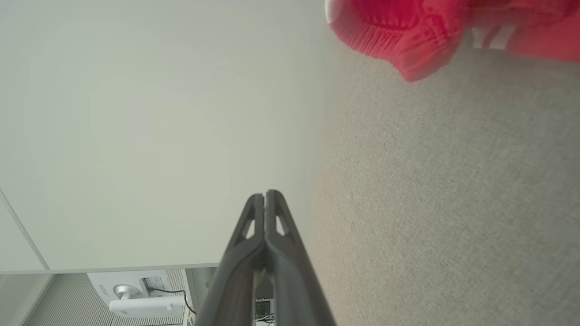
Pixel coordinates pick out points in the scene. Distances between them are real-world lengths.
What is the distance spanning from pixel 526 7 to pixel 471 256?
12.5 centimetres

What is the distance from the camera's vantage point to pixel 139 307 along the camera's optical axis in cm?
110.0

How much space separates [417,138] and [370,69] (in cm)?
9.4

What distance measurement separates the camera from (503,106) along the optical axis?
14.4 centimetres

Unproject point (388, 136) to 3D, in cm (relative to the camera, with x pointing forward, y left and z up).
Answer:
(24.1, -8.0, 2.1)

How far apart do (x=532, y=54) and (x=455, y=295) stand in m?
0.14

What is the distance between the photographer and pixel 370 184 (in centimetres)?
27.5

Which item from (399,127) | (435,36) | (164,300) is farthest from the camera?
(164,300)

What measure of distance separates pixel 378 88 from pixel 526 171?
0.459 ft

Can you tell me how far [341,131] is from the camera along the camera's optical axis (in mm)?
349

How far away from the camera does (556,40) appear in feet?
0.35

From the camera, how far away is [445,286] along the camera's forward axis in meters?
0.19

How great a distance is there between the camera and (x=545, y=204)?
5.02 inches

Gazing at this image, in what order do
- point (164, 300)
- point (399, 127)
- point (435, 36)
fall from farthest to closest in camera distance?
1. point (164, 300)
2. point (399, 127)
3. point (435, 36)

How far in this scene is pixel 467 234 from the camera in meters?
0.17

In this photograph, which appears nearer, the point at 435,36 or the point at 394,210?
the point at 435,36

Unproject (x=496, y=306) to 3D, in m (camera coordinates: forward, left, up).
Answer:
(0.154, -0.109, -0.076)

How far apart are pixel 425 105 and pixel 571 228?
4.08 inches

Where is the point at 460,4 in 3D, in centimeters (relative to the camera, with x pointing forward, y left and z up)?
(10.7, -6.1, 5.6)

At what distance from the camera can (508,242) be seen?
14.4 centimetres

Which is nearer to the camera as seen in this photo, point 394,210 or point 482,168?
point 482,168

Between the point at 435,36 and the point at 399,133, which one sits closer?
the point at 435,36
